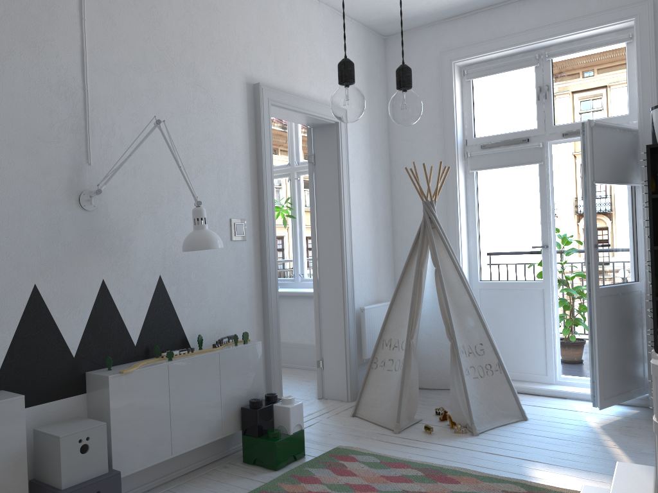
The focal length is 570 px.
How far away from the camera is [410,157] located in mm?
4744

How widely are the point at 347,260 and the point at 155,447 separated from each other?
6.62 feet

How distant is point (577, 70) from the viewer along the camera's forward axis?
410cm

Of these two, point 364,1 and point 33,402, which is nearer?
point 33,402

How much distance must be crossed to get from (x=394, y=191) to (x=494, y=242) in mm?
936

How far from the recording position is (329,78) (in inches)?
164

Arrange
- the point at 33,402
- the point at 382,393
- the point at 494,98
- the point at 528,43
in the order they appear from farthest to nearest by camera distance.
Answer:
the point at 494,98 > the point at 528,43 > the point at 382,393 > the point at 33,402

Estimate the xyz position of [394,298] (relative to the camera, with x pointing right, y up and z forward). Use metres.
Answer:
(0.45, -0.32, 3.90)

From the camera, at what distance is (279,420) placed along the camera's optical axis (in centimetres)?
307

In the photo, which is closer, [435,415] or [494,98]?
[435,415]

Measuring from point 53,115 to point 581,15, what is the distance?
11.2 ft

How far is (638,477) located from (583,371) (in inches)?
112

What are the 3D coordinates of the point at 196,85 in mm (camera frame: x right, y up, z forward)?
(-730, 915, 3135)

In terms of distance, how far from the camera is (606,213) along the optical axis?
143 inches

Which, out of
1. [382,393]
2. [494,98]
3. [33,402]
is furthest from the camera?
[494,98]

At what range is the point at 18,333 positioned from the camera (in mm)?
2325

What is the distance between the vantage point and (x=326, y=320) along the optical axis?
14.0 ft

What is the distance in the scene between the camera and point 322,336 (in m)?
4.32

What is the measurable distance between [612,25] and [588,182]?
3.79 ft

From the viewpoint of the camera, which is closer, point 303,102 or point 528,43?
point 303,102

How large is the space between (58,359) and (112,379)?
0.80 ft

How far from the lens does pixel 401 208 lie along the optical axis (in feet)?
15.8

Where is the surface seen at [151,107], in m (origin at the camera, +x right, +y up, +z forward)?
(-0.90, 0.73, 2.89)
